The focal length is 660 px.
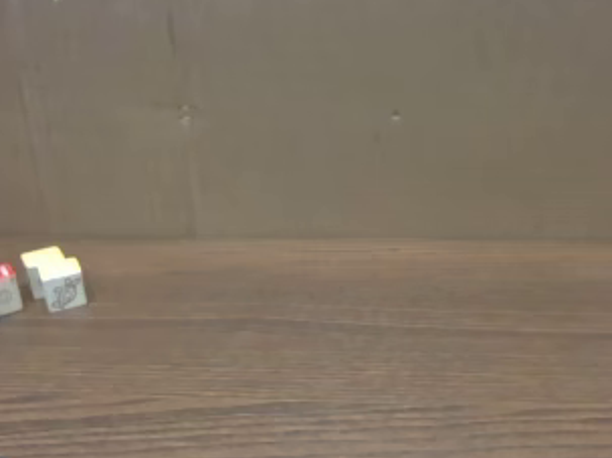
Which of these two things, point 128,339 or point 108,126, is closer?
point 128,339

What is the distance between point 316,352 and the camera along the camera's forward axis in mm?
454

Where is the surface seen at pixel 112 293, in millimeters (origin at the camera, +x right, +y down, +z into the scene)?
(-160, 54, 547)

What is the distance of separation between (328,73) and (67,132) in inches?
9.81

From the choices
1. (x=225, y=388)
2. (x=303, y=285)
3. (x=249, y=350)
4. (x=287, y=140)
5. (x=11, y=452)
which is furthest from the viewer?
(x=287, y=140)

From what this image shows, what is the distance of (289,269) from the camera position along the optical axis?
0.574m

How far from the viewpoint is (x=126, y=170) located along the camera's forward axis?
630 millimetres

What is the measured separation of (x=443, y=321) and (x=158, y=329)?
21.3 centimetres

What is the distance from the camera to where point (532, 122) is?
22.40 inches

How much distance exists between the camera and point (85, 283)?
565 millimetres

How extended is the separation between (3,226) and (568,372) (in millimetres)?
548

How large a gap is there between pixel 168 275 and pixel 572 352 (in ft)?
1.097

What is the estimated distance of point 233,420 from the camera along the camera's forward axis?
1.283ft

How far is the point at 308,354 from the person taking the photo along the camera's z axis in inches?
17.78

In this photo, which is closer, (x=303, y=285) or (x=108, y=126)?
(x=303, y=285)

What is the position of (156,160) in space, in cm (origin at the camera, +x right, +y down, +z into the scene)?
(-13.9, -6.4, 62.3)

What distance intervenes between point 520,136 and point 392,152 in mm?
113

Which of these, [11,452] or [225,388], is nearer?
[11,452]

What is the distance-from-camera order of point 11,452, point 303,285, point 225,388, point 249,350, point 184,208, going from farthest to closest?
point 184,208 → point 303,285 → point 249,350 → point 225,388 → point 11,452

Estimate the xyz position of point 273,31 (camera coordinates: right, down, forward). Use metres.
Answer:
(-0.027, -0.167, 0.564)

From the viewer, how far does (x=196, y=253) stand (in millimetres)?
613

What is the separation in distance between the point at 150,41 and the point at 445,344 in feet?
1.175

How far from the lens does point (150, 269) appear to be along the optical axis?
58.5 cm
